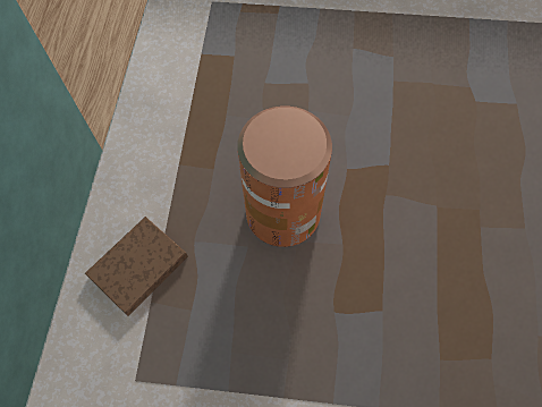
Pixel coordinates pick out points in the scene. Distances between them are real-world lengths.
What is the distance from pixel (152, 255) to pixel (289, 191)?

15 cm.

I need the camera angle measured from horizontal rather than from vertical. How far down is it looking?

65°.

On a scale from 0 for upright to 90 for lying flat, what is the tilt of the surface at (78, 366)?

90°.

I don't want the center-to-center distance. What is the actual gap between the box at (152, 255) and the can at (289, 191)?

6 cm.

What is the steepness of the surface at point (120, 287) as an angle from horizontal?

0°.

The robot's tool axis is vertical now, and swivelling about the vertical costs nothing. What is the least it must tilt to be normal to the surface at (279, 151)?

0°.

